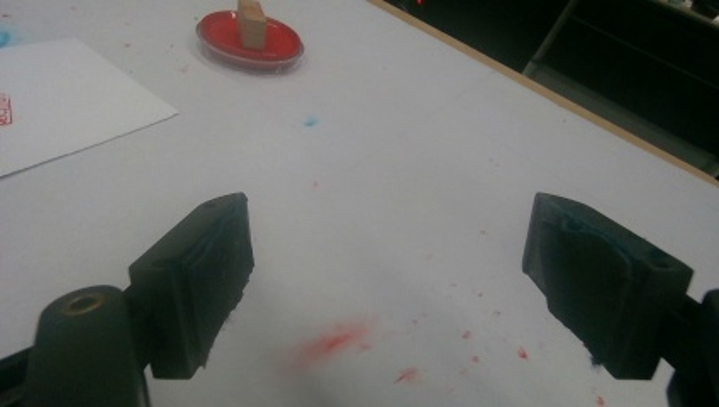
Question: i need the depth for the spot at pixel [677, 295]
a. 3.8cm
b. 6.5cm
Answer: b

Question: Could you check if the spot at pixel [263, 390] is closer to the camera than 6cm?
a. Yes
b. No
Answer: b

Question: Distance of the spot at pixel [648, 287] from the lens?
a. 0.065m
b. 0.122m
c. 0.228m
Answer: a

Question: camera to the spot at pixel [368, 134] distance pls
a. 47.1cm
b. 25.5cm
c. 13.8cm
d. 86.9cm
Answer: b

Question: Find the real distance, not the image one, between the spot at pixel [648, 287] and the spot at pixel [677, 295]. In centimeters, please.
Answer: 0.5cm.

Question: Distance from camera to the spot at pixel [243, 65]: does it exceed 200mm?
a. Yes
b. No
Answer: a

